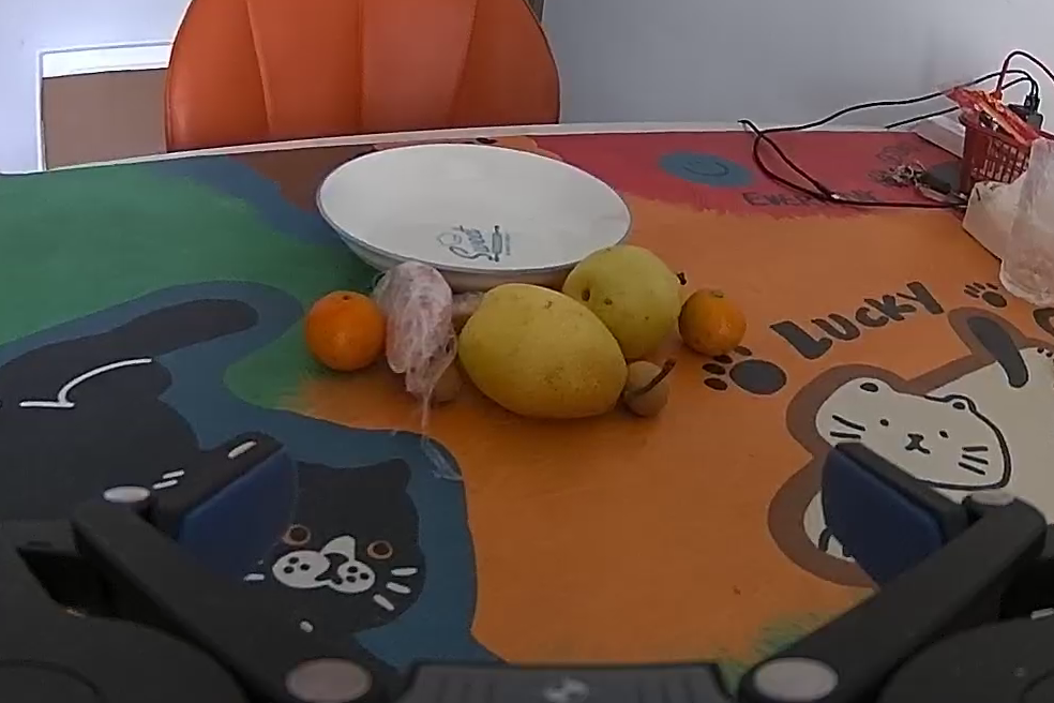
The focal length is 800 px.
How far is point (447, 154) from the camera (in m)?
0.59
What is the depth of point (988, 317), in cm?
54.4
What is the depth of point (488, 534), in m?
0.31
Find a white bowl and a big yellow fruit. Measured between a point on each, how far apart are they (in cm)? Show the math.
White bowl: pixel (485, 214), depth ~ 56.5 cm
Big yellow fruit: pixel (532, 349), depth ~ 35.5 cm
Gap in the image plane ~ 8.3 cm
Depth gap = 56.5 - 35.5 = 21.0 cm
Total distance = sqrt(gap in the image plane**2 + depth gap**2) = sqrt(8.3**2 + 21.0**2) = 22.6 cm
